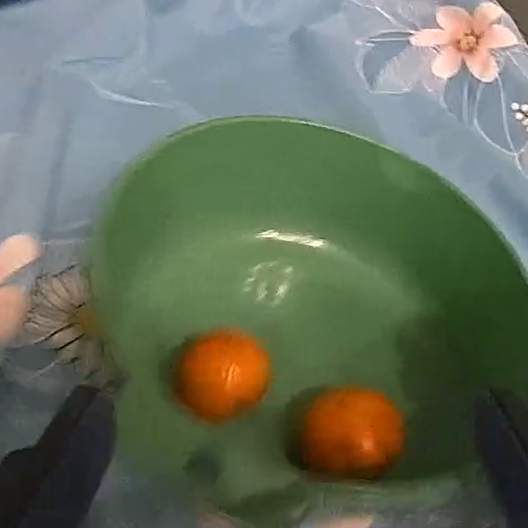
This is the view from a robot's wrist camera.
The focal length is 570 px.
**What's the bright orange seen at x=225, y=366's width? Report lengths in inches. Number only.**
1.7

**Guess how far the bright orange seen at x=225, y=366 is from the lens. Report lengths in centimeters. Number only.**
23.4

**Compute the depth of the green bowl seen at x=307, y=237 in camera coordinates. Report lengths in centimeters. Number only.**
32.9

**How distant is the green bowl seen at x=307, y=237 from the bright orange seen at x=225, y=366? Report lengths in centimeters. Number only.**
11.6

